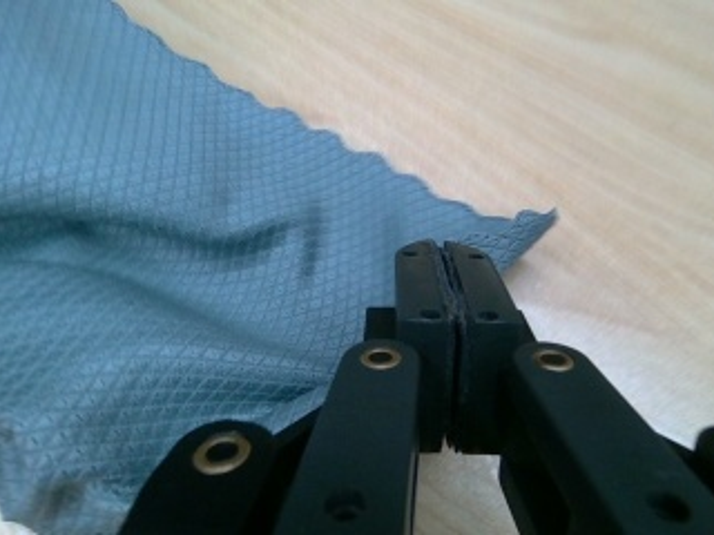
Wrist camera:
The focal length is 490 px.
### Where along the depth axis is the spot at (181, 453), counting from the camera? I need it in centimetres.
Approximately 5.8 cm.

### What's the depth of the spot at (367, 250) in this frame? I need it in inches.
Approximately 4.1 in.

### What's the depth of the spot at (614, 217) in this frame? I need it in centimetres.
Approximately 13.4 cm.

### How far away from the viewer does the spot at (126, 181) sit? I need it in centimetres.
Approximately 10.6 cm.

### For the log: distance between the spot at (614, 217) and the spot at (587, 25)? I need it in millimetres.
Approximately 85 mm.

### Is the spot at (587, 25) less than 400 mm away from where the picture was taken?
Yes.

